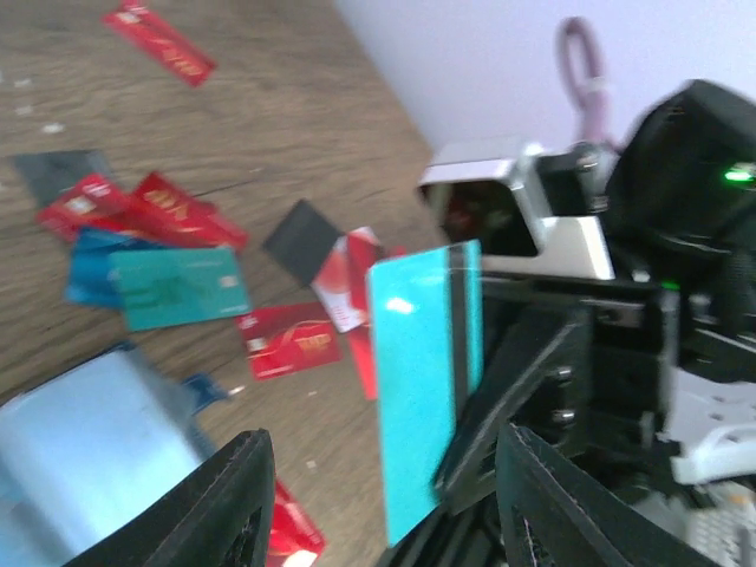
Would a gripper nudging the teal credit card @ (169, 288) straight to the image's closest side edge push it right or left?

Left

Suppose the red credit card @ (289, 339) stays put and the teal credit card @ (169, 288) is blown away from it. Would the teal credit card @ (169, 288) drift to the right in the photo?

No

